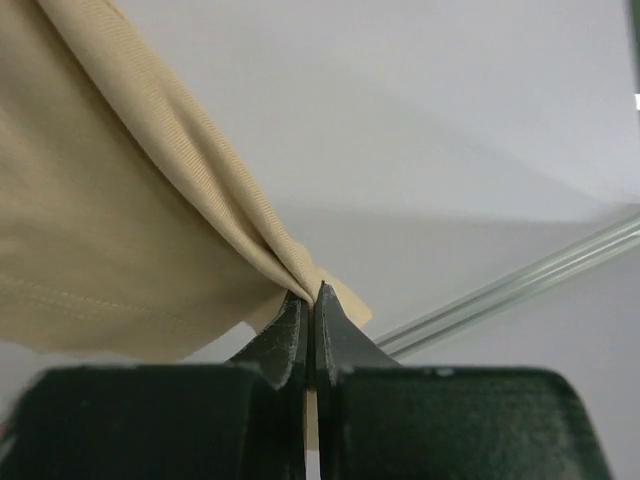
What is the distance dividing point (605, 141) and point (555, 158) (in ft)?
0.201

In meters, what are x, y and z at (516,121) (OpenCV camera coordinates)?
(0.237, -0.143, 0.464)

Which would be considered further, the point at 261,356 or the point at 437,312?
the point at 437,312

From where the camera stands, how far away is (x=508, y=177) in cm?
48.8

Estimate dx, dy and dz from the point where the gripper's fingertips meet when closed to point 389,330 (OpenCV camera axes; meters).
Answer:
(0.103, 0.107, 0.408)

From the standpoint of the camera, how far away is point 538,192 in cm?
49.9

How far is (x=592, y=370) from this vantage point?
0.583 m

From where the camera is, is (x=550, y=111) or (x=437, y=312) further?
(x=437, y=312)

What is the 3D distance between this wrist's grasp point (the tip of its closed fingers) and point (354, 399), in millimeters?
113

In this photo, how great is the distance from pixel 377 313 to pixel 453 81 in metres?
0.309

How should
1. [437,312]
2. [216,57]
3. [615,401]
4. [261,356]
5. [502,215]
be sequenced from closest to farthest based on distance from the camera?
[261,356] → [216,57] → [502,215] → [437,312] → [615,401]

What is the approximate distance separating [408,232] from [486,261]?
0.122m

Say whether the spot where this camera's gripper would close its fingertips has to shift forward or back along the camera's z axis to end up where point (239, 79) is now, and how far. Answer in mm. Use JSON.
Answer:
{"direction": "forward", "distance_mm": 262}

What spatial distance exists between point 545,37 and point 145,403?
52.8 cm

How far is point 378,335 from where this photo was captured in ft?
1.833

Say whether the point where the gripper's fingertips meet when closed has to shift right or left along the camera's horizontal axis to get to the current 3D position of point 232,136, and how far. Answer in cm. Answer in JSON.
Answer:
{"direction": "left", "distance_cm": 9.3}

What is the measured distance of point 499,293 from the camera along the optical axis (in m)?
0.547

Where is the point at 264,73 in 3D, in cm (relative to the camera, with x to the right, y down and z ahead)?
(-5.7, -17.8, 41.4)

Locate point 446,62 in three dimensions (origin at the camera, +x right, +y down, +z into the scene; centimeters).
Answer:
(14.4, -20.0, 43.5)

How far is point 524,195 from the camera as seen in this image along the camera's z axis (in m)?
0.499

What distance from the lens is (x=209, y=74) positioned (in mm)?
405

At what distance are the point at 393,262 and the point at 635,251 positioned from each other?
33.1 cm

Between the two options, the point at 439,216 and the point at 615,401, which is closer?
the point at 439,216

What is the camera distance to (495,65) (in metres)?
0.440

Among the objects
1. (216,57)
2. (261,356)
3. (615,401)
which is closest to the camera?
(261,356)

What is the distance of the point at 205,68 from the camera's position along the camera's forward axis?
40.2 centimetres

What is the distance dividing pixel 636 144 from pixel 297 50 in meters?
0.428
